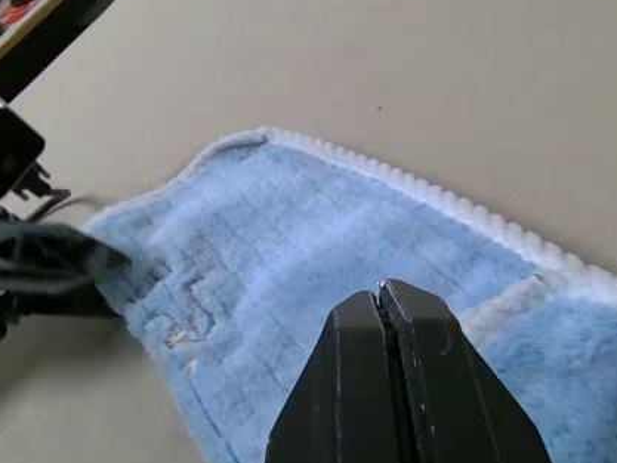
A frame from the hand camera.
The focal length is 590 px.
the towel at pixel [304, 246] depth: 20.2 cm
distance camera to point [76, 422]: 22.7 cm
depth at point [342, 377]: 6.8 cm
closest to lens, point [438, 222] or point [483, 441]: Point [483, 441]
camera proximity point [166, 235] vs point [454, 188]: Point [454, 188]
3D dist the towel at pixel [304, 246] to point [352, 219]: 2.0 cm
